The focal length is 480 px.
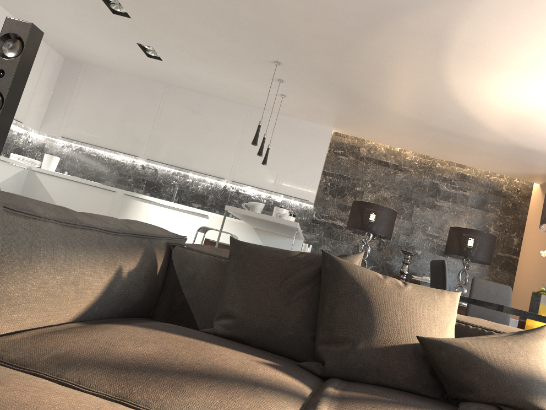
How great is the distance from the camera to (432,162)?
6.51m

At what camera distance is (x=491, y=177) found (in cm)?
642

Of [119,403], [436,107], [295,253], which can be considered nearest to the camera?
[119,403]

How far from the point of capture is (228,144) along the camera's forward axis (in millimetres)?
6406

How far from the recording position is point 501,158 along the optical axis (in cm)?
557

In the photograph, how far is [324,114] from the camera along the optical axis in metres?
5.88

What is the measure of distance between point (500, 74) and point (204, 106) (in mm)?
3942

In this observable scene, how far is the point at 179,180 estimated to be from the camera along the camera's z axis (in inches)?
265

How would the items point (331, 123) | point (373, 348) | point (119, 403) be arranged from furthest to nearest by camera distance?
point (331, 123)
point (373, 348)
point (119, 403)

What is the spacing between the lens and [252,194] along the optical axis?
21.8 ft

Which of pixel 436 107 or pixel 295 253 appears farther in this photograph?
pixel 436 107

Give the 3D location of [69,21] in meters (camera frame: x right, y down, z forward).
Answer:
(-2.09, -1.91, 5.27)

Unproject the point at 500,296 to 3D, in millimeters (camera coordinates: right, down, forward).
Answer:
(2022, 816, 4141)

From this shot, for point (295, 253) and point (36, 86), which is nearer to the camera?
point (295, 253)

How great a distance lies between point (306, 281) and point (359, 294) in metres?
0.19

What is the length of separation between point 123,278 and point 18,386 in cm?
66

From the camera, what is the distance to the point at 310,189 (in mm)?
6248

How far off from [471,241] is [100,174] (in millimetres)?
4939

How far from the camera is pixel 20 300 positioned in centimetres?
116

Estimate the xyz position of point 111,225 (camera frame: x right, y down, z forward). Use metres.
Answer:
(-0.50, 0.06, 1.58)

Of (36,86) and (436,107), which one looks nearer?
(436,107)

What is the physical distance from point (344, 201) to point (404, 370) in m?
5.30

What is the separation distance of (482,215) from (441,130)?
1779mm
